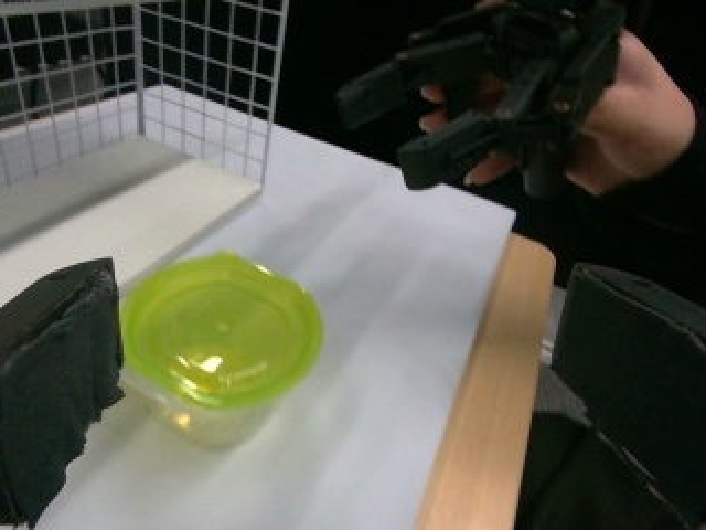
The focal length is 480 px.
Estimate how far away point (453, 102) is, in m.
0.275
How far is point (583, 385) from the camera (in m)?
0.086
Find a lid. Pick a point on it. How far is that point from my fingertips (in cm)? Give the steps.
Where the fingertips would meet: pixel (334, 297), depth ≈ 11.4 cm
Lid: pixel (221, 327), depth ≈ 25.6 cm
Ahead = object depth − fingertip depth = 25.6 − 11.4 = 14.2 cm
Right of the fingertips ≈ -4.8 cm
Down from the fingertips ≈ 2.6 cm
Straight-line distance = √(ahead² + right² + down²) = √(14.2² + (-4.8)² + 2.6²) = 15.2 cm
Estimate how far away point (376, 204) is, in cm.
50.2
